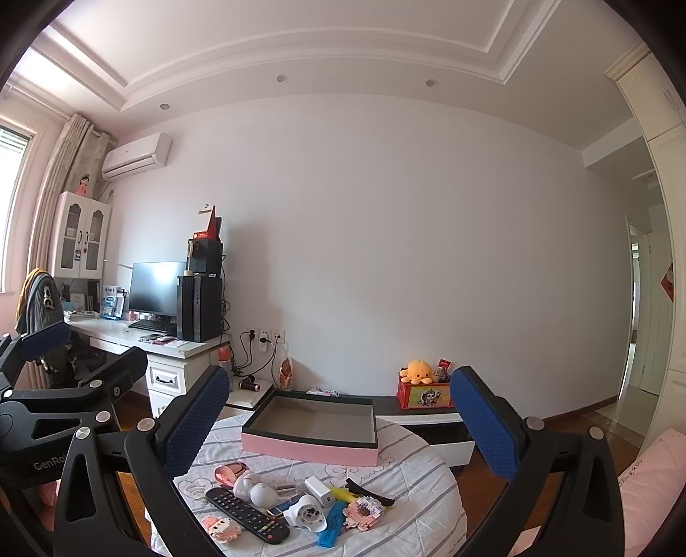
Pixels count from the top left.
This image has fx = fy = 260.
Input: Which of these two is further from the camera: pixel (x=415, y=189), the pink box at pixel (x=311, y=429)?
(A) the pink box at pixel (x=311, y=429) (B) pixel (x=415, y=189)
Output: (B) pixel (x=415, y=189)
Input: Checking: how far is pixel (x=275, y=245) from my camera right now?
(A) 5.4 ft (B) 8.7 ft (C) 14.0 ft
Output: (A) 5.4 ft
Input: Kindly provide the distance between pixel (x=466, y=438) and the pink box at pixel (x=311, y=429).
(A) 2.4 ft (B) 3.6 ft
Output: (B) 3.6 ft
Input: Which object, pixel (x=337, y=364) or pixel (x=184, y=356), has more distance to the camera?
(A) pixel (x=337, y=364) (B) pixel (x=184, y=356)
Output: (A) pixel (x=337, y=364)
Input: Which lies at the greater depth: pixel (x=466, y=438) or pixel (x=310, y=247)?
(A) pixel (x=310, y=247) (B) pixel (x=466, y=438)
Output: (A) pixel (x=310, y=247)
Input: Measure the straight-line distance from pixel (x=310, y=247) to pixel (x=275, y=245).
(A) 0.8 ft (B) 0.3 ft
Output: (A) 0.8 ft
